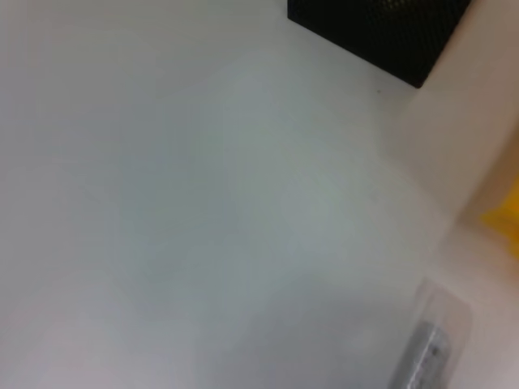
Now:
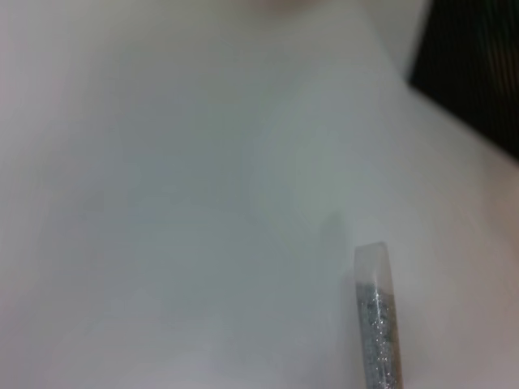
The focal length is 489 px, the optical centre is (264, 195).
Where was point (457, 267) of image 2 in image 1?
[352, 191]
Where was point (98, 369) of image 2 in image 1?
out of view
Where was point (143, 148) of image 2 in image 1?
out of view
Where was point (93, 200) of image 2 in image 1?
out of view
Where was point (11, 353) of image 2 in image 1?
out of view
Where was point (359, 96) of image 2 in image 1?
[227, 13]
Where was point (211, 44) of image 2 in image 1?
out of view
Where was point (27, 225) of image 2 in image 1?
out of view
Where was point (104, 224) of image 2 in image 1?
out of view
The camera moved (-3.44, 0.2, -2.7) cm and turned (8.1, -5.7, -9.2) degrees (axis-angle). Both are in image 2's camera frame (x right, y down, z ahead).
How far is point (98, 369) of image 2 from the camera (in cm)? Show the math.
Match in image 1: out of view, so can't triangulate
Depth by eye ≈ 23.4 cm
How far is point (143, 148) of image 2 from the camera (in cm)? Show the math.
Match in image 1: out of view, so can't triangulate
Depth by eye ≈ 27.0 cm
